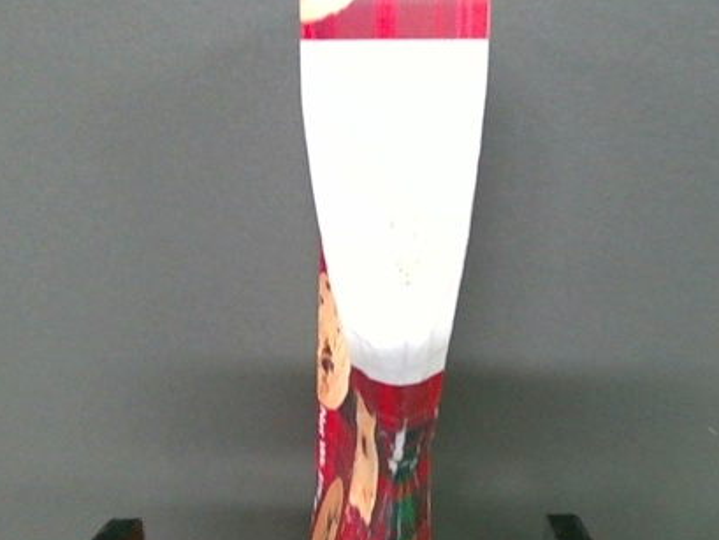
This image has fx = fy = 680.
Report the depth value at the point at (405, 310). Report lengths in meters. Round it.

The point at (405, 310) sits about 0.15 m away.

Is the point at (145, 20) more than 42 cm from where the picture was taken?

No.

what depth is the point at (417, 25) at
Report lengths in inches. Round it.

Approximately 5 in.

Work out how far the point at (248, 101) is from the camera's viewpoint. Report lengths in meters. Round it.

Looks like 0.23 m.

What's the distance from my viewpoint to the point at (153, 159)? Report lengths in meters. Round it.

Maybe 0.24 m.

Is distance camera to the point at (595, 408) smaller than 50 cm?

Yes.

